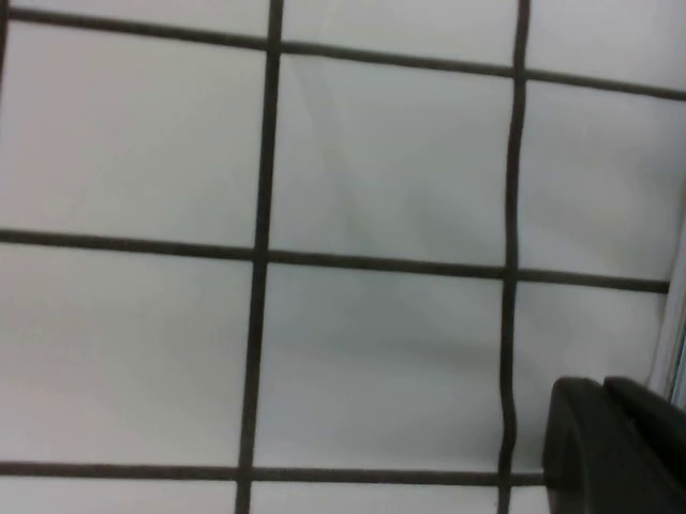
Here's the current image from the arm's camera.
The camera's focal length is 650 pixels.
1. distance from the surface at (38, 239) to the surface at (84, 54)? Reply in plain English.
The distance from the surface at (38, 239) to the surface at (84, 54) is 1.8 inches.
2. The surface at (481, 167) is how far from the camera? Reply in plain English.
The surface at (481, 167) has a depth from the camera of 6.6 inches.
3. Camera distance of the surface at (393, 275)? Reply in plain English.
The camera sees the surface at (393, 275) at a depth of 6.4 inches.
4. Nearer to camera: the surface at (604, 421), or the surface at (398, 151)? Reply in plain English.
Between the surface at (604, 421) and the surface at (398, 151), the one that comes first in depth is the surface at (604, 421).
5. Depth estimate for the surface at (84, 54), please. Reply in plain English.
The surface at (84, 54) has a depth from the camera of 6.1 inches.
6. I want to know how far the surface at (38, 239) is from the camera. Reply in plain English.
Along the camera's viewing axis, the surface at (38, 239) is 5.9 inches out.
